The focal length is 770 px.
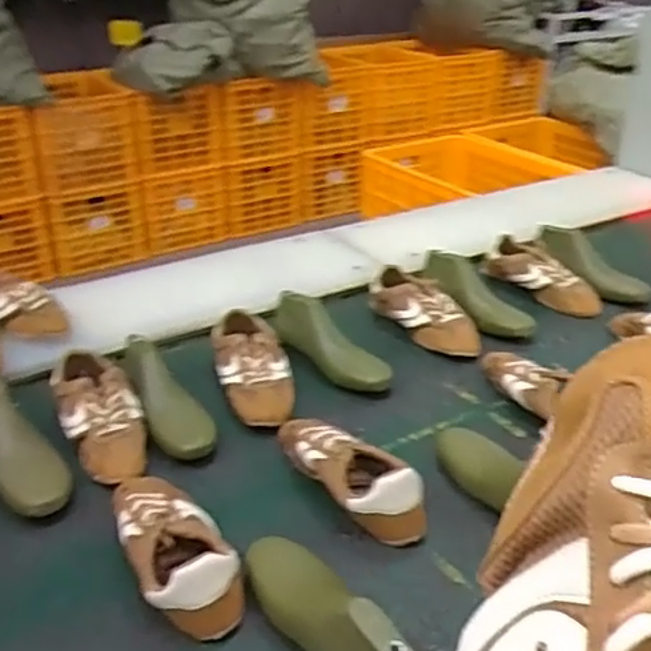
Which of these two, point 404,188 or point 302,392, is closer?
point 302,392

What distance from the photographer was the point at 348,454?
95.9cm

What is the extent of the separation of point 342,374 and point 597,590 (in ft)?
3.286

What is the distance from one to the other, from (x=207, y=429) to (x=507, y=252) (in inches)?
31.41

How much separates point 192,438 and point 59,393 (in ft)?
0.685

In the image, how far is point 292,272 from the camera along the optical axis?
1514 mm

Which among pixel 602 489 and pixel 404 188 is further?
pixel 404 188

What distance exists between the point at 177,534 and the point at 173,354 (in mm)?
397

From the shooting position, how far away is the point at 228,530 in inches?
36.35

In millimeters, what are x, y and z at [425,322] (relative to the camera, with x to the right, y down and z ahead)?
(177, -5, 1365)

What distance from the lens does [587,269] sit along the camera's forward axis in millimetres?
1526

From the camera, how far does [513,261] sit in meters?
1.561

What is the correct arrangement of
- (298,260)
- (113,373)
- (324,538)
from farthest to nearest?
1. (298,260)
2. (113,373)
3. (324,538)

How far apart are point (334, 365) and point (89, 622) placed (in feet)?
1.863

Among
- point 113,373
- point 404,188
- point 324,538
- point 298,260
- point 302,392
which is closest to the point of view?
point 324,538

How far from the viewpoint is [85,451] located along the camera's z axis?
100.3cm

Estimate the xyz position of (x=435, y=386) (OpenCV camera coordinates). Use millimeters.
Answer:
(177, 98, 1234)

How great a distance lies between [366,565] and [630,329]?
0.692 m

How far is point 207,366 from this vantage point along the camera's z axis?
3.919ft

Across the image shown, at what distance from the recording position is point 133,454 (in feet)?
3.342

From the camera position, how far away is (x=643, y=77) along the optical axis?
81.61 inches

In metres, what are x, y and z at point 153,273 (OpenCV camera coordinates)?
(-0.311, -0.094, 1.385)

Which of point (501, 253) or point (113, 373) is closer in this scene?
point (113, 373)
